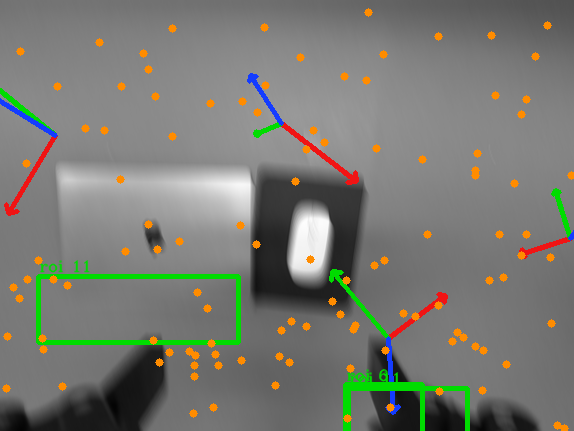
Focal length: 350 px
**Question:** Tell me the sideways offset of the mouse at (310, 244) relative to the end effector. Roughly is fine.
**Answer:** right: 4 centimeters

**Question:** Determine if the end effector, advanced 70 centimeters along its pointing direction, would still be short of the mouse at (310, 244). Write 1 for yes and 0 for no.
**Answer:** 0

